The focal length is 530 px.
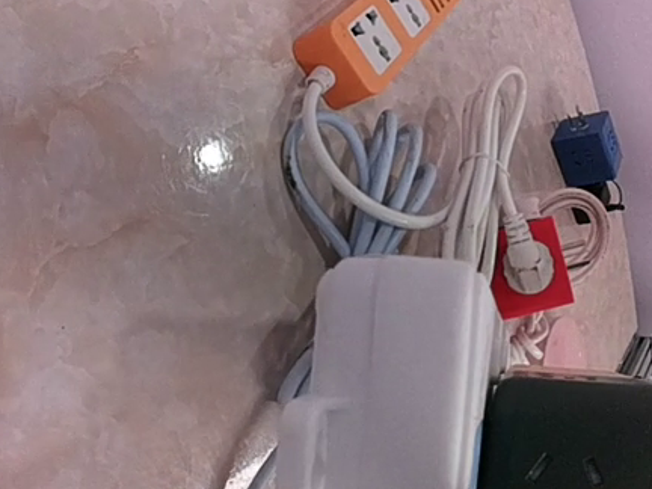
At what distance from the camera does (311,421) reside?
0.08 meters

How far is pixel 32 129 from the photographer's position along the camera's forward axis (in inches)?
7.39

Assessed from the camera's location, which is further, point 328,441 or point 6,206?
point 6,206

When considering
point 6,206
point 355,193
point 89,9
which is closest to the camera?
point 6,206

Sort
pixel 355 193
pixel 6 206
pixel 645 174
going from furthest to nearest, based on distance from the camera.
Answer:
pixel 645 174 → pixel 355 193 → pixel 6 206

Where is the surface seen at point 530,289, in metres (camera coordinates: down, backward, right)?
(0.029, -0.334, 0.135)

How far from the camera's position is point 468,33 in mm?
430

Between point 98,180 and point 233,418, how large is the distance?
0.12 meters

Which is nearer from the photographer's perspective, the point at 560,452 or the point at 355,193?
the point at 560,452

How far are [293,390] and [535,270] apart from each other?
178 mm

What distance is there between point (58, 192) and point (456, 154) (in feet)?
0.95

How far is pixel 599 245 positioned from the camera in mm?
422

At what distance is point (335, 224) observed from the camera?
29.6 centimetres

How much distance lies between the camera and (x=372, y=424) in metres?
0.08

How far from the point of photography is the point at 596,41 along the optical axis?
73.5cm

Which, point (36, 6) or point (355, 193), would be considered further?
point (355, 193)

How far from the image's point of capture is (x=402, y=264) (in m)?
0.09

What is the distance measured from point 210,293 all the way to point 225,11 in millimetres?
144

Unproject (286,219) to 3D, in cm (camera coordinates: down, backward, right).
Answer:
(-1.3, -27.5, -2.1)

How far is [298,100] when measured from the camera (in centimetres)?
28.6

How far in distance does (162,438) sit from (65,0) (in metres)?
0.19

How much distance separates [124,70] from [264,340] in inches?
5.64

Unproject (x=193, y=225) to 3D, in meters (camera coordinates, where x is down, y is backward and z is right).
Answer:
(-0.009, -0.237, -0.060)
